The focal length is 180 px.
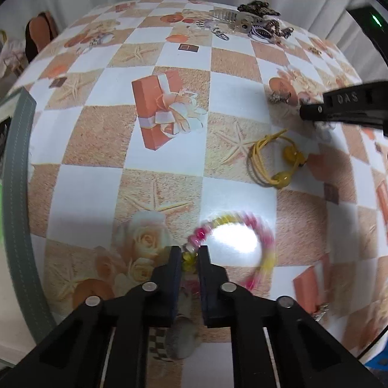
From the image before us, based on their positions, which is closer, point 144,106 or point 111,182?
point 111,182

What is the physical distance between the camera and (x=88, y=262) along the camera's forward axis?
122 millimetres

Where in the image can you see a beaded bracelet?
(233,248)

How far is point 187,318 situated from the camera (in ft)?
0.39

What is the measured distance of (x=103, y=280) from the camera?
120mm

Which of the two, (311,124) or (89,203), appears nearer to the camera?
(89,203)

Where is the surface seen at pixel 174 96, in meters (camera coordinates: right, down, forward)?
(-0.019, -0.100, 0.169)

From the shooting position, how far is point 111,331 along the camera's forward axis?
0.190ft

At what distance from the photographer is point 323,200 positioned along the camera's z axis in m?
0.16

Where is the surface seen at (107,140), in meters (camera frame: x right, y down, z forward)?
(-0.078, -0.049, 0.149)

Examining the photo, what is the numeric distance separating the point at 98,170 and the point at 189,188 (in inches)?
3.09

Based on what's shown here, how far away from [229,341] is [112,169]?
0.18 m

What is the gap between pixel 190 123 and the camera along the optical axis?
16.2cm

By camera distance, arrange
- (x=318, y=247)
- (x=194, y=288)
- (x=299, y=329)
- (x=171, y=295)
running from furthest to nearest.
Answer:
(x=318, y=247) > (x=194, y=288) > (x=171, y=295) > (x=299, y=329)

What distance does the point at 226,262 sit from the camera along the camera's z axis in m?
0.14

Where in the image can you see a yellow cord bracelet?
(273, 159)

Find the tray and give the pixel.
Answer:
[21,185]

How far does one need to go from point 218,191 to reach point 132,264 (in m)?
0.09

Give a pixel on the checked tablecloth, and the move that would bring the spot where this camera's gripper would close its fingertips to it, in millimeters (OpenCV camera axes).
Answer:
(98, 185), offset (-76, -50, 10)

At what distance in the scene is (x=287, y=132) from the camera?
0.573 ft

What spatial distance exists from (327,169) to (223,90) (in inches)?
5.76
